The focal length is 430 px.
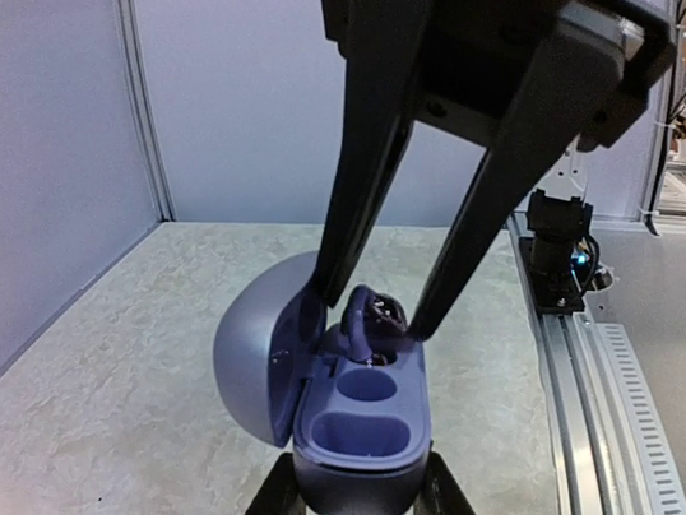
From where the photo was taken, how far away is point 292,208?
0.878m

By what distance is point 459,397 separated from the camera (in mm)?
426

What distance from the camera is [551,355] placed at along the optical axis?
1.504 feet

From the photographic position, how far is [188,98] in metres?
0.807

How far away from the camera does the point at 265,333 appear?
0.250 ft

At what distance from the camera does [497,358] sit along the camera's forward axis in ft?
1.532

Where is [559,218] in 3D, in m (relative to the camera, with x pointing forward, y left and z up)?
(0.523, -0.284, 0.051)

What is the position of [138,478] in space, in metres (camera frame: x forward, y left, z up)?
(0.357, 0.202, -0.217)

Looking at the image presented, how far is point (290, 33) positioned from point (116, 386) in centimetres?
63.0

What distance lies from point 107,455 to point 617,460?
0.507m

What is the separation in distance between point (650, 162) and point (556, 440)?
1.901 feet

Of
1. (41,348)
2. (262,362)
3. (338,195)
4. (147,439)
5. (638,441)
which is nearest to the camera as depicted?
(262,362)

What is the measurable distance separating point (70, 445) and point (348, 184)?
0.480m

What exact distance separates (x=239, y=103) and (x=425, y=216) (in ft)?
1.385

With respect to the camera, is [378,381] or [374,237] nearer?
[378,381]

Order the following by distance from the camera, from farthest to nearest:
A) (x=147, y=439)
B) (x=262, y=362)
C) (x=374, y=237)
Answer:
(x=374, y=237), (x=147, y=439), (x=262, y=362)

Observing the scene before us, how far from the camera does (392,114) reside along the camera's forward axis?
8.9 centimetres

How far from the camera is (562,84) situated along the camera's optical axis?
0.080m

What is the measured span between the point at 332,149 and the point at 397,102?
73.0 cm

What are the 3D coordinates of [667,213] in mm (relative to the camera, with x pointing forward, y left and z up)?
(733, -680, 90)

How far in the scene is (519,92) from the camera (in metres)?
0.082

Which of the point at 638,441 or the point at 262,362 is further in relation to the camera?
the point at 638,441

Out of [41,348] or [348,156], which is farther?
[41,348]
